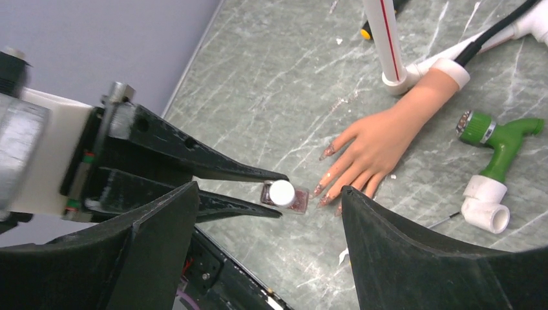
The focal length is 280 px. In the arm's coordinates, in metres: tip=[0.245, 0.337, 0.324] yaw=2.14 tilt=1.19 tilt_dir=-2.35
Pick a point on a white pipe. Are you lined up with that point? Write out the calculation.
White pipe: at (383, 19)
Where the gripper would land if lowered vertically: (288, 193)
Gap right in the image ≈ 0.055 m
Gap up in the image ≈ 0.174 m
Image right, in the arm's axes = (cos(yaw), sin(yaw)) = (cos(2.14), sin(2.14)) = (-0.539, 0.842)
Image up, in the arm's axes = (-sin(yaw), cos(yaw)) = (-0.842, -0.539)
Move = gap right × image right + gap up × image up = 0.055 × (-0.539, 0.842) + 0.174 × (-0.842, -0.539) = (-0.176, -0.047) m
New position = tip + move = (0.245, 0.337) + (-0.176, -0.047) = (0.069, 0.290) m
Length of the move = √((-0.176)² + (-0.047)²) = 0.182 m
Lined up (within 0.02 m)? 0.182 ≥ 0.02, so no
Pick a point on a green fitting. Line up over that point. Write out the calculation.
Green fitting: at (478, 129)
Where the gripper would land if lowered vertically: (288, 193)
Gap right in the image ≈ 0.136 m
Gap up in the image ≈ 0.099 m
Image right, in the arm's axes = (cos(yaw), sin(yaw)) = (cos(2.14), sin(2.14)) = (-0.539, 0.842)
Image up, in the arm's axes = (-sin(yaw), cos(yaw)) = (-0.842, -0.539)
Move = gap right × image right + gap up × image up = 0.136 × (-0.539, 0.842) + 0.099 × (-0.842, -0.539) = (-0.157, 0.061) m
New position = tip + move = (0.245, 0.337) + (-0.157, 0.061) = (0.088, 0.398) m
Length of the move = √((-0.157)² + 0.061²) = 0.168 m
Lined up already (within 0.02 m)? 0.168 ≥ 0.02, so no
